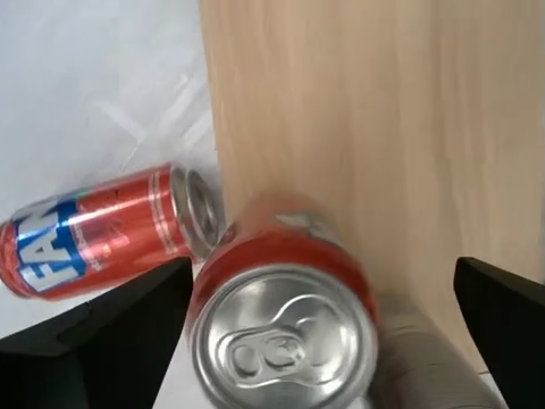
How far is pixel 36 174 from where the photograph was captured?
26.8 cm

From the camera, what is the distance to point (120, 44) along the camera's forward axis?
25.3 centimetres

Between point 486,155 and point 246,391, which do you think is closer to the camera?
point 246,391

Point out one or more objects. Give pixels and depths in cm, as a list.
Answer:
- shelf (375, 135): 21.7 cm
- red can (283, 307): 10.6 cm

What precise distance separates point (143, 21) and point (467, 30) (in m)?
0.205

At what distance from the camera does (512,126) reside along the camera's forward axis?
214mm

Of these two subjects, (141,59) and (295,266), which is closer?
(295,266)

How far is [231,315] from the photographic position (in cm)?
10.7

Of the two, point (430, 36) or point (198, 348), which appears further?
point (430, 36)

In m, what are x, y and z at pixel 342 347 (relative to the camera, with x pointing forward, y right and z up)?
(0.107, 0.021, -0.042)

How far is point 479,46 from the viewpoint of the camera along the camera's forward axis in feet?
0.682

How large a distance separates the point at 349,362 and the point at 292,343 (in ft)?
0.060

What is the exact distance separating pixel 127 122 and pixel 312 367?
21.8 cm

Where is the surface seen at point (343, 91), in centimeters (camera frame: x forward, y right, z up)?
(21.4, 4.2, 6.6)

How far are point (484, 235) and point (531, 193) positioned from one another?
0.126ft

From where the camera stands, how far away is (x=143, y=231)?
0.677ft

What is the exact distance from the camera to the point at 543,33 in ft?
0.675

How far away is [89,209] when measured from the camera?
21.1 cm
